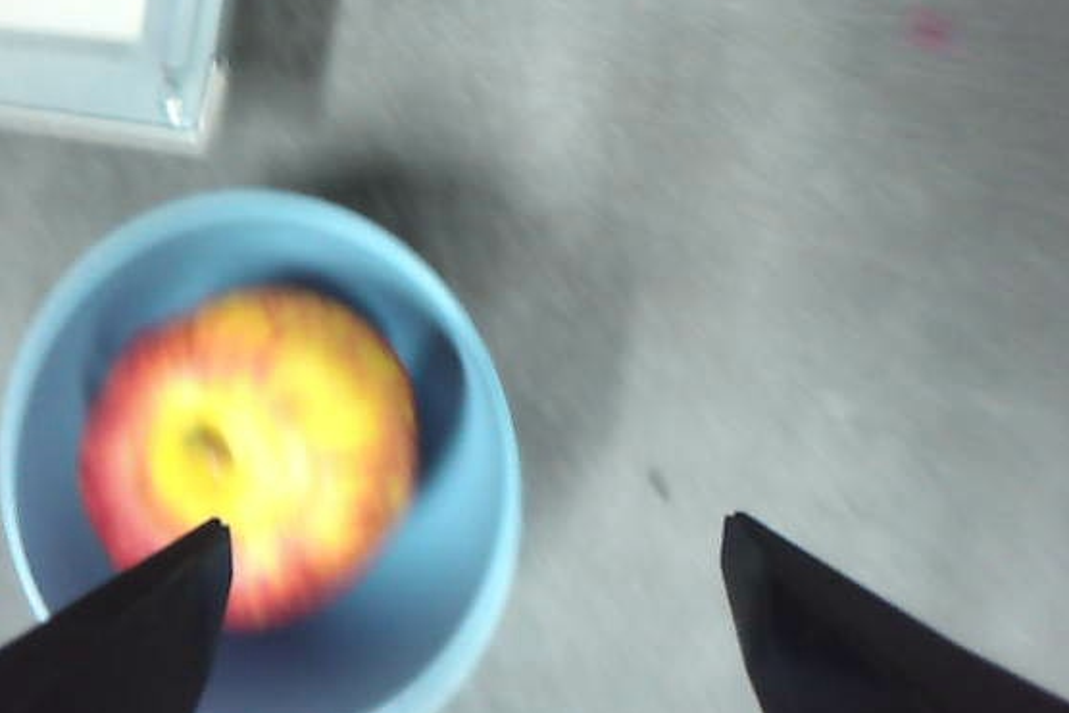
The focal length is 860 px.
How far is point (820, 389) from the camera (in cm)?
22.5
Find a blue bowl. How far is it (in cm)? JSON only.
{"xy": [308, 698], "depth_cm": 19.6}
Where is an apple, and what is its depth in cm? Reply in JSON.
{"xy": [260, 414], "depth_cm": 18.1}
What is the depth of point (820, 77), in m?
0.228
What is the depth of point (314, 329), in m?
0.190
